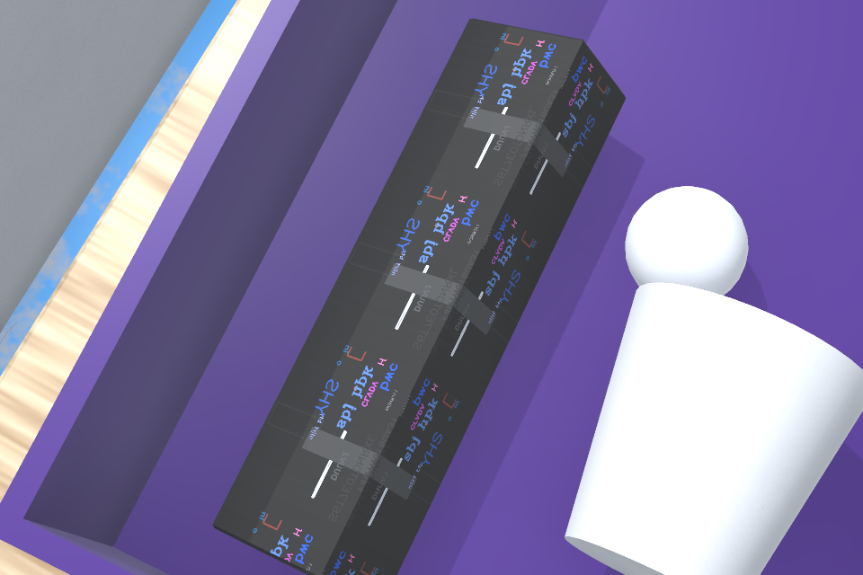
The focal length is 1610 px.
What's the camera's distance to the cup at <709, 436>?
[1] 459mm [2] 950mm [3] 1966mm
1
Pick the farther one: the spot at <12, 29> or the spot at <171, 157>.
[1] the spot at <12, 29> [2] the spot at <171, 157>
1
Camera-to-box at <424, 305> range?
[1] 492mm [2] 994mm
1
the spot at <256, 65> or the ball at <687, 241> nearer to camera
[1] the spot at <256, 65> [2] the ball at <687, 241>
1
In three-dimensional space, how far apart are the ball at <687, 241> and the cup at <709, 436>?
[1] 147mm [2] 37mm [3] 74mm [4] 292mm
3
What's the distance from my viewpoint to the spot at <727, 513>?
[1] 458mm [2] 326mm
1
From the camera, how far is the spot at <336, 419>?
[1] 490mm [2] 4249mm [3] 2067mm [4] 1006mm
1
